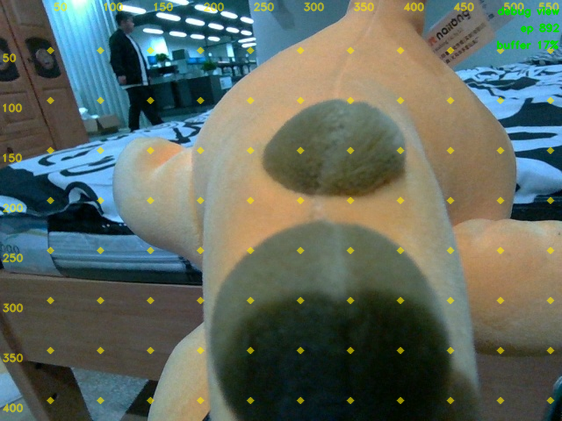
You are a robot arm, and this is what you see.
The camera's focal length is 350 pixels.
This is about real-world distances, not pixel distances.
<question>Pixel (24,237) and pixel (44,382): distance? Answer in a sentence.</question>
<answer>A string stretched from pixel (24,237) to pixel (44,382) would measure 28.1 cm.</answer>
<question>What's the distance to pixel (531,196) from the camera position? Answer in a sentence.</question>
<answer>The depth of pixel (531,196) is 30.3 cm.</answer>
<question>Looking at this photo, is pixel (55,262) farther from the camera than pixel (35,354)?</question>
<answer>no</answer>
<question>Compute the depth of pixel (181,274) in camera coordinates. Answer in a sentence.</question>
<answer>The camera is separated from pixel (181,274) by 39.8 cm.</answer>
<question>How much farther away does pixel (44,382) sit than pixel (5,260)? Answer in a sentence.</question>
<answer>Pixel (44,382) is more remote from the camera than pixel (5,260) by 9.8 cm.</answer>
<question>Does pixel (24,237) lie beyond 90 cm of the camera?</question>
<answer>no</answer>
